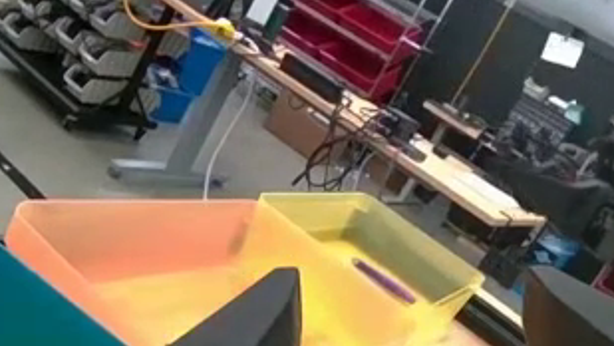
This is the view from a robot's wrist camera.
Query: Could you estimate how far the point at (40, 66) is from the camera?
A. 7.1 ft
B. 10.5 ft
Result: B
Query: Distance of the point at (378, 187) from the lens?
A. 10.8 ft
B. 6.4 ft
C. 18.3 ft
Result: A
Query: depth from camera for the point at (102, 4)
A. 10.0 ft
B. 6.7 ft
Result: A
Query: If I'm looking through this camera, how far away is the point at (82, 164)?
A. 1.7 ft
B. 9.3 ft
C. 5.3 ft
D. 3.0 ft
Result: B
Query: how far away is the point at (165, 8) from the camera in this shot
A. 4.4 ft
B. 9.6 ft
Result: B
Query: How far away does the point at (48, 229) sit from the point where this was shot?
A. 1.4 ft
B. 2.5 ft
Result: A
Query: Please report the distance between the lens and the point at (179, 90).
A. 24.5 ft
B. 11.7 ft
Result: B
